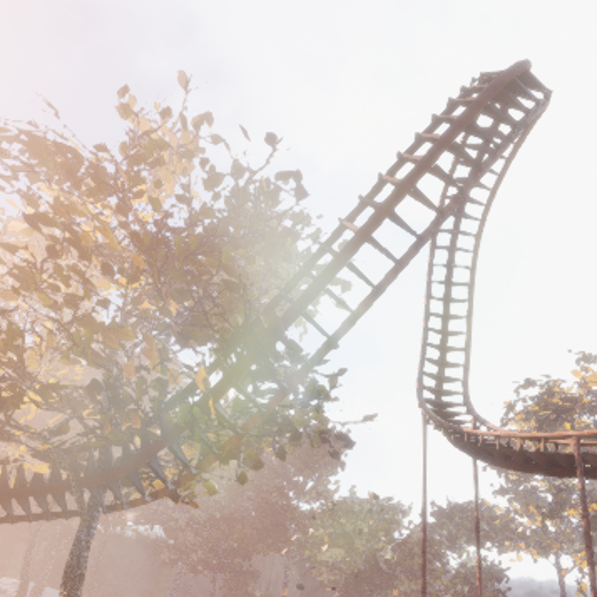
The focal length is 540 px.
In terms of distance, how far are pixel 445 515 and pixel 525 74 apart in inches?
2560

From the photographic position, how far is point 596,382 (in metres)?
41.8

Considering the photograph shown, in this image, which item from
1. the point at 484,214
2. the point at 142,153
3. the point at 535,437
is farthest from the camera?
the point at 484,214

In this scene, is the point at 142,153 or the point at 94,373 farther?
the point at 94,373

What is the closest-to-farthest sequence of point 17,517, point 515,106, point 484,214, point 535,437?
point 535,437 < point 515,106 < point 17,517 < point 484,214

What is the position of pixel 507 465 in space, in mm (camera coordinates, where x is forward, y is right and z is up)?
(15953, 6680, -5348)

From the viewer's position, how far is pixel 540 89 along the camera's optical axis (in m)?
16.8

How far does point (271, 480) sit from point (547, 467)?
195 ft

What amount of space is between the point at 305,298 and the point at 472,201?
14.0 meters

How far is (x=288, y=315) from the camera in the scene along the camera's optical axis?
561 inches

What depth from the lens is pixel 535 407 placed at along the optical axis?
133ft

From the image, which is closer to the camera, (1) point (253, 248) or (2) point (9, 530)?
(1) point (253, 248)

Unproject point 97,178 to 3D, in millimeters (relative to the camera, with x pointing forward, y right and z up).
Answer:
(16456, -5604, 3306)

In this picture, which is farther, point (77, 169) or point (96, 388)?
point (77, 169)

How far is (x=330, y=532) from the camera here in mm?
65547

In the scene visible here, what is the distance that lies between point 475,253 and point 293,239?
10.9m

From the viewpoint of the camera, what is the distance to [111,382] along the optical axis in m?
14.0

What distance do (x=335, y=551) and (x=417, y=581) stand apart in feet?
38.9

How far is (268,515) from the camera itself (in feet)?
211

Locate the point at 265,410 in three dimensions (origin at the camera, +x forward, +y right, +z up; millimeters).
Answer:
(14686, -866, -3151)

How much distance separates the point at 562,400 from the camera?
4261 cm

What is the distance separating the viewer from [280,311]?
2149cm

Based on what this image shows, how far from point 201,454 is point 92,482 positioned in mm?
3277
